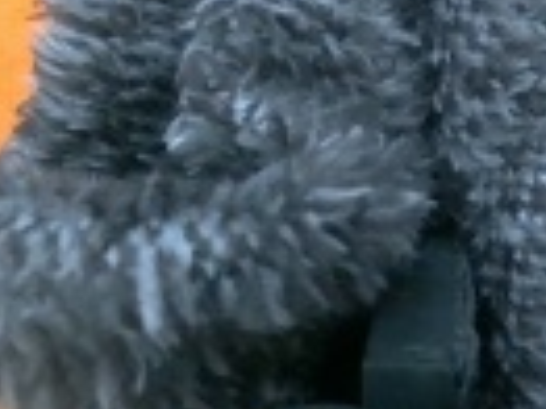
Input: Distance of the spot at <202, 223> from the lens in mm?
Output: 87 mm
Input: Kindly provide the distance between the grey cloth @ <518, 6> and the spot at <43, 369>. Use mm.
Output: 59 mm
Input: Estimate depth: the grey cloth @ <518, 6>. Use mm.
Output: 94 mm
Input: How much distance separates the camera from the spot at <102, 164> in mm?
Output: 101 mm
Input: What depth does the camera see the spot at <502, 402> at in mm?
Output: 88 mm
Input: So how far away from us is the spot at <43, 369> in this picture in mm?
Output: 87 mm
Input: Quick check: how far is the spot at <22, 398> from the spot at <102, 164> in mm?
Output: 26 mm
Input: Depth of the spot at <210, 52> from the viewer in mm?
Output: 97 mm
